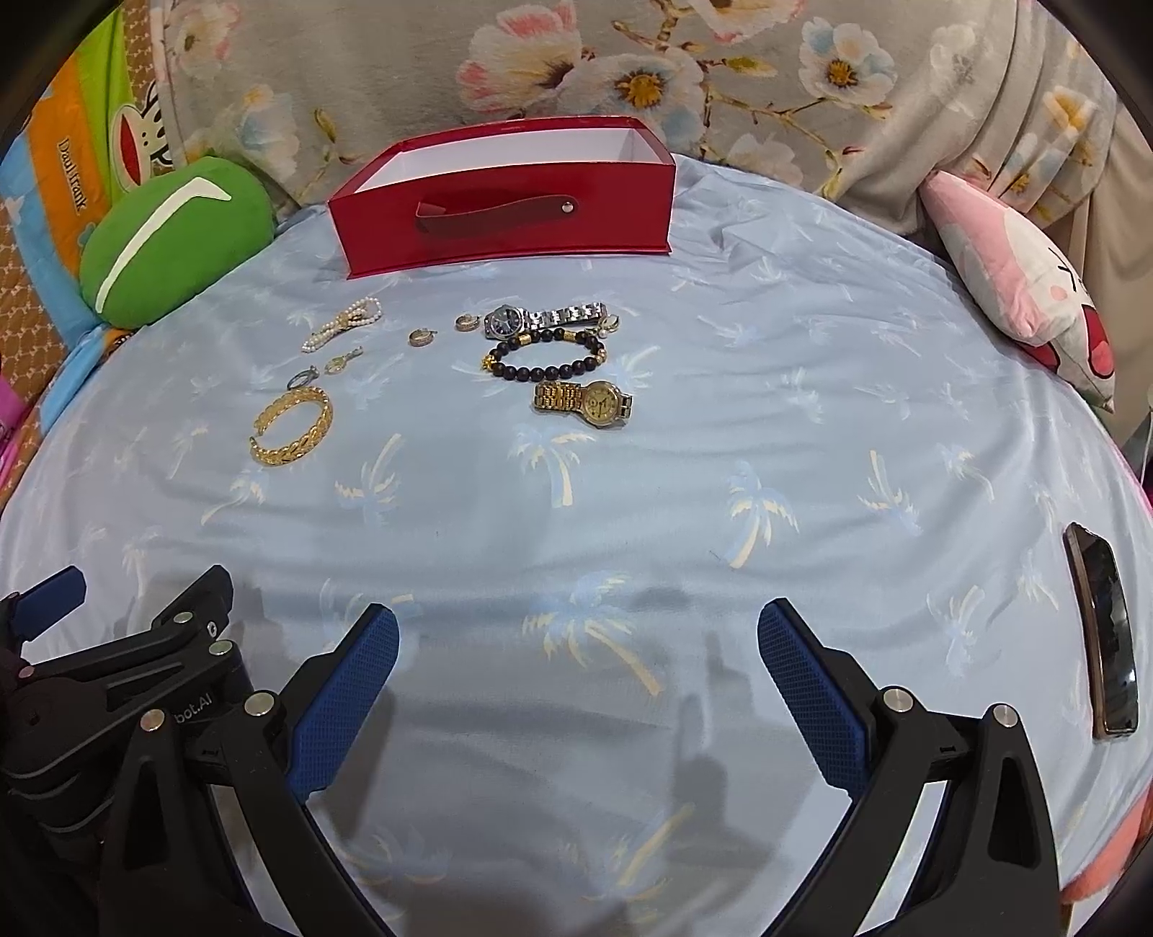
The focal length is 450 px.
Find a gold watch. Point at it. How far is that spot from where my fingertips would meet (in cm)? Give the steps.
Where the fingertips would meet: at (582, 607), depth ≈ 12.9 cm
Gold watch: at (598, 401), depth ≈ 22.4 cm
Ahead = object depth − fingertip depth = 22.4 − 12.9 = 9.5 cm
Right of the fingertips ≈ 0.9 cm
Down from the fingertips ≈ -7.8 cm
Straight-line distance = √(ahead² + right² + down²) = √(9.5² + 0.9² + (-7.8)²) = 12.3 cm
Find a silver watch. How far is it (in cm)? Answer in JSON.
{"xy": [506, 320], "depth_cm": 28.0}
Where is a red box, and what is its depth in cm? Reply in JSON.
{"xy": [546, 184], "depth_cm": 32.3}
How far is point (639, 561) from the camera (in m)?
0.175
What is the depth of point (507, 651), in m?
0.150
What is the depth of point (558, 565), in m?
0.174
